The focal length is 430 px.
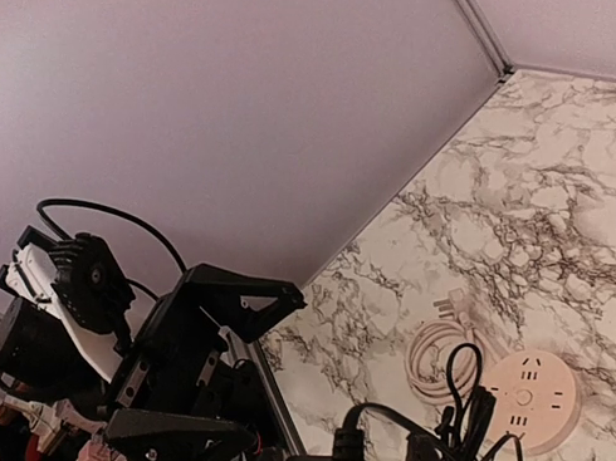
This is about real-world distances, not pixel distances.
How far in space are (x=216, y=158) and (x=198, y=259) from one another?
0.578 feet

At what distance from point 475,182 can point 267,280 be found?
1.517 feet

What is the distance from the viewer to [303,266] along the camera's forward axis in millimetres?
808

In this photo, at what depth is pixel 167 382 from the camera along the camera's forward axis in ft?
0.832

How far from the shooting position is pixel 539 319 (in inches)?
16.27

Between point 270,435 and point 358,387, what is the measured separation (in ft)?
0.497

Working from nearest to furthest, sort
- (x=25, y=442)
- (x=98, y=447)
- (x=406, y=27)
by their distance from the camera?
(x=406, y=27), (x=98, y=447), (x=25, y=442)

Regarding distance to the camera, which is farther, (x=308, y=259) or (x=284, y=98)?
(x=308, y=259)

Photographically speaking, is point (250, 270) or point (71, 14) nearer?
point (71, 14)

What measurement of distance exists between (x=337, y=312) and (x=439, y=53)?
1.700ft

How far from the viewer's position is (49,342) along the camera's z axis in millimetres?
259

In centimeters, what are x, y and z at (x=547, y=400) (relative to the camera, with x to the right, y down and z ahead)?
(21.4, 15.1, 32.7)

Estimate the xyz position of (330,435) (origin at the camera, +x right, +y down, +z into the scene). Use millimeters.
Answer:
(26, 258, 506)

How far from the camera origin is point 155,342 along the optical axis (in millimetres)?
246

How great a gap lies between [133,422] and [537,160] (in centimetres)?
58.5

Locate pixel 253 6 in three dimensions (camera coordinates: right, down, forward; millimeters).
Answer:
(-89, -354, 625)

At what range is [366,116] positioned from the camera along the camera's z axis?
0.753m

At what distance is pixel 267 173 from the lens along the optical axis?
727 millimetres

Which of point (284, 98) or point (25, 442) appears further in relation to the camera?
point (25, 442)

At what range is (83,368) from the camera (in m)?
0.274

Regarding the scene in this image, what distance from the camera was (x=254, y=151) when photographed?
707 mm

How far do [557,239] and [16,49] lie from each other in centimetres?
79.2

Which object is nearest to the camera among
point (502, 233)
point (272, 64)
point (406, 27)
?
point (502, 233)
